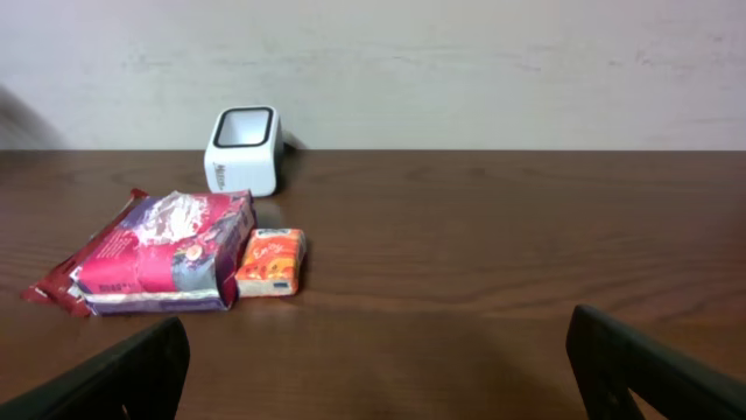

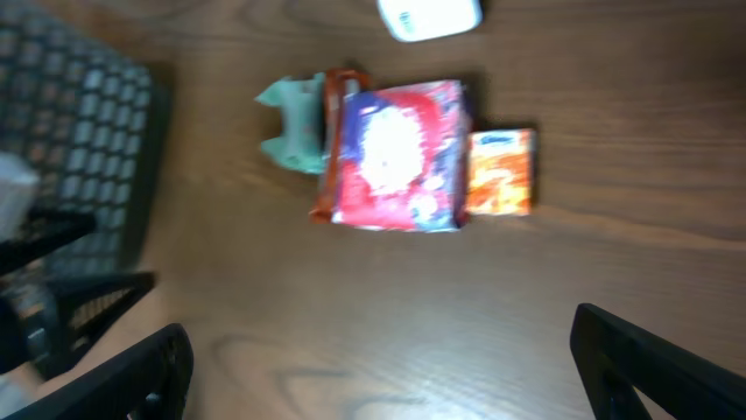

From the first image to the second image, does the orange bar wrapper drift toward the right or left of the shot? Right
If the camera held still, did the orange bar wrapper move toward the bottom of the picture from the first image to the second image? No
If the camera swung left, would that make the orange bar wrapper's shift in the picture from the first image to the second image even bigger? Yes
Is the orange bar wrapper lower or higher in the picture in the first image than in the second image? Lower
